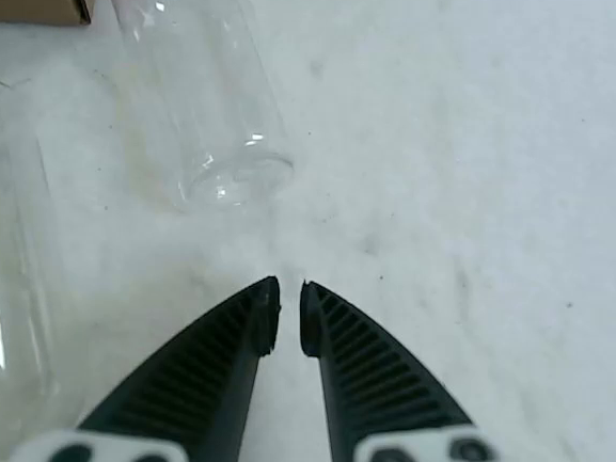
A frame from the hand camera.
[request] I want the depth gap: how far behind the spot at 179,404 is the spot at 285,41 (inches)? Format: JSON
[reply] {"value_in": 4.4}
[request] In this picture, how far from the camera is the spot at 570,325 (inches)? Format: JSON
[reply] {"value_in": 7.0}
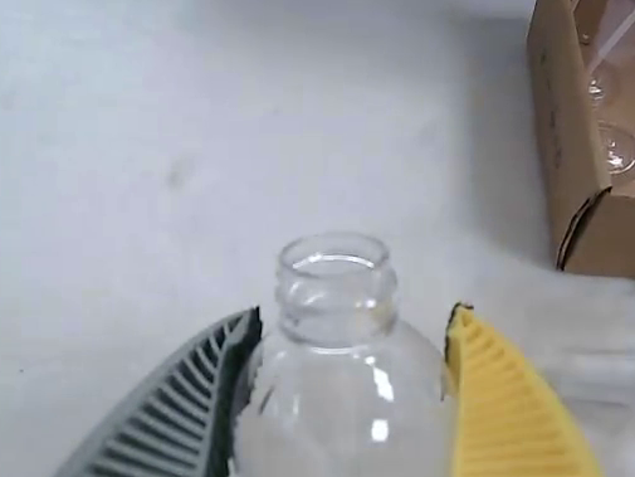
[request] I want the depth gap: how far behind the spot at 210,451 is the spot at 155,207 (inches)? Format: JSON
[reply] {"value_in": 7.0}
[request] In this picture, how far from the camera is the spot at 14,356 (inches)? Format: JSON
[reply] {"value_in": 9.0}
